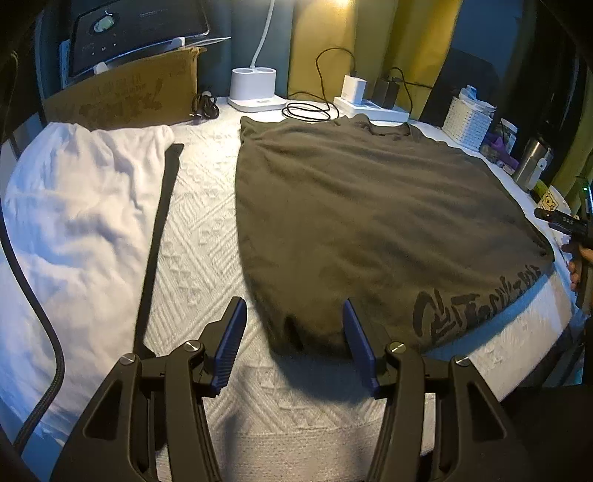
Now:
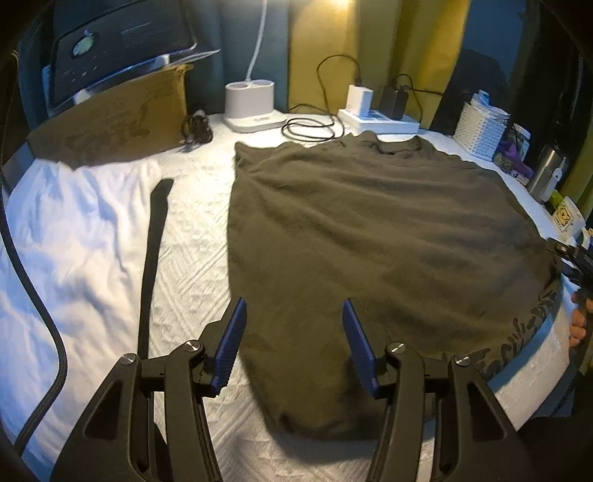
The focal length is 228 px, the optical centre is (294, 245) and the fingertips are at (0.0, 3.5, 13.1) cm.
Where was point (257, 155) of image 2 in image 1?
[261, 127]
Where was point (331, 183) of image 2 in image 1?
[327, 149]
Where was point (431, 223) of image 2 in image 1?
[418, 187]
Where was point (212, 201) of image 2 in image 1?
[220, 162]
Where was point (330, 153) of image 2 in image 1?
[326, 129]
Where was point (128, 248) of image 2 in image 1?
[143, 191]
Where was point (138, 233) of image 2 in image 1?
[154, 179]
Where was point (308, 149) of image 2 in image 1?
[307, 125]
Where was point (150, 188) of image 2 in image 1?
[164, 147]
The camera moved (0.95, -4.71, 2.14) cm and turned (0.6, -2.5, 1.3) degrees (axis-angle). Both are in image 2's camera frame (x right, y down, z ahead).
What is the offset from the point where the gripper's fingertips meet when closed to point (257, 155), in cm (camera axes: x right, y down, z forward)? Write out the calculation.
Same point in image 1: (261, 127)
Lens distortion: too large to triangulate
Estimated depth ≈ 26.6 cm
Right of the camera ≈ -4.6 cm
Down from the camera ≈ -11.2 cm
From the fingertips = (right, down, depth) − fingertips = (-4.6, -11.2, 26.6) − (0.0, 3.5, 13.1) = (-4.6, -14.7, 13.5) cm
Between the fingers? no
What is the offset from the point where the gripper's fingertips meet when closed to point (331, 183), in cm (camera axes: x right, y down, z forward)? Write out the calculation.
Same point in image 1: (327, 149)
Lens distortion: too large to triangulate
Estimated depth ≈ 22.8 cm
Right of the camera ≈ 3.8 cm
Down from the camera ≈ -6.4 cm
From the fingertips = (right, down, depth) − fingertips = (3.8, -6.4, 22.8) − (0.0, 3.5, 13.1) = (3.8, -9.9, 9.7) cm
Between the fingers? no
